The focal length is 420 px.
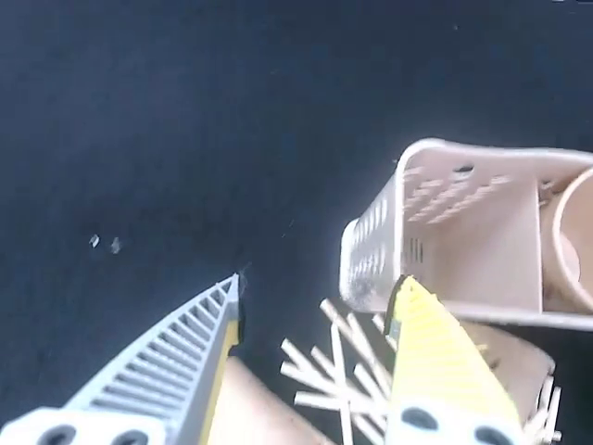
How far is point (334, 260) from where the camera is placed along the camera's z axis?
1.082 feet

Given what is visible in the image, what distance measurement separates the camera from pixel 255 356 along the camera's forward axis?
31.5 centimetres

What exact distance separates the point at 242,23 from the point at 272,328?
0.862 feet

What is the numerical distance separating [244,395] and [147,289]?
0.348 ft

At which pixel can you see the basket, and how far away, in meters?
(463,233), 0.292 meters

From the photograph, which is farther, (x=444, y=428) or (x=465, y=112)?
(x=465, y=112)

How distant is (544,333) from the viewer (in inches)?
12.76

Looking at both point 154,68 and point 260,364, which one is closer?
point 260,364

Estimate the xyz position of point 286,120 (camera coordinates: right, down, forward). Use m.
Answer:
(0.000, -0.081, 0.352)

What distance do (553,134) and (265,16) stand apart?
268mm

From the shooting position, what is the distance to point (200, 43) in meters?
0.369

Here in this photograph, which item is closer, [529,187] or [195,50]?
[529,187]

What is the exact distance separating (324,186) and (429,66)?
0.469ft

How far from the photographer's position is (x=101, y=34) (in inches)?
14.57

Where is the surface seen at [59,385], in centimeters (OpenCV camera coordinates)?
(-16.5, 12.3, 30.9)

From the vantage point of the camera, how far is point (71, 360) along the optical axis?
31.2 centimetres

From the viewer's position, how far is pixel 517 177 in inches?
8.76

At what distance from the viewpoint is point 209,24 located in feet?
1.225
